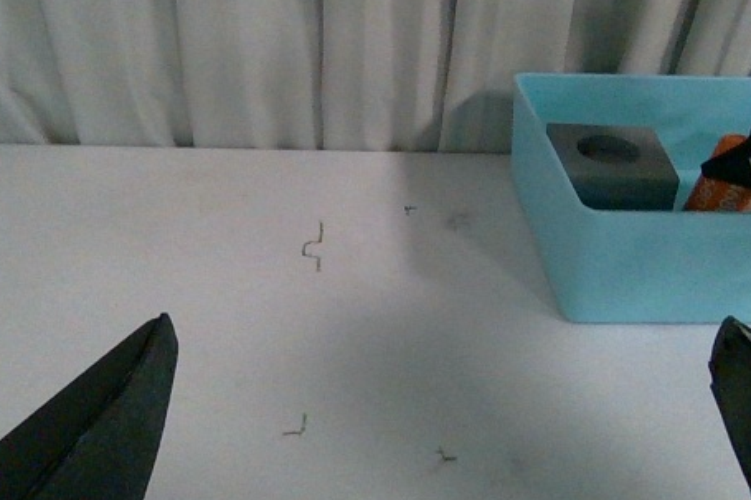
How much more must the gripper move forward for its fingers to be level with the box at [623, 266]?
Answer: The box at [623, 266] is 0.277 metres ahead.
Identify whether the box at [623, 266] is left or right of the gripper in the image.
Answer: Right, no doubt.
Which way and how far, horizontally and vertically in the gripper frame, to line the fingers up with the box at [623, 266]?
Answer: Shift 0.160 metres to the right and 0.197 metres down.
